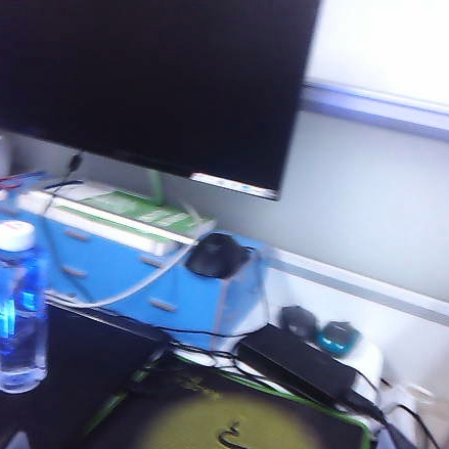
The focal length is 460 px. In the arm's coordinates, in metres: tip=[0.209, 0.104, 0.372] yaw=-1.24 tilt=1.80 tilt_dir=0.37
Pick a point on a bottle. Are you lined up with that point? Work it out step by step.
Bottle: pixel (13, 308)
Where the gripper would land if lowered straight down: below the image
Gap right in the image ≈ -0.196 m
Gap up in the image ≈ 0.333 m
Image right, in the arm's axes = (cos(yaw), sin(yaw)) = (cos(-1.24), sin(-1.24)) = (0.325, -0.946)
Image up, in the arm's axes = (-sin(yaw), cos(yaw)) = (0.946, 0.325)
Move = gap right × image right + gap up × image up = -0.196 × (0.325, -0.946) + 0.333 × (0.946, 0.325) = (0.251, 0.294) m
Goal = tip + move = (0.209, 0.104) + (0.251, 0.294) = (0.460, 0.398) m
Length of the move = √(0.251² + 0.294²) = 0.387 m
Lined up (within 0.02 m)? 0.387 ≥ 0.02, so no
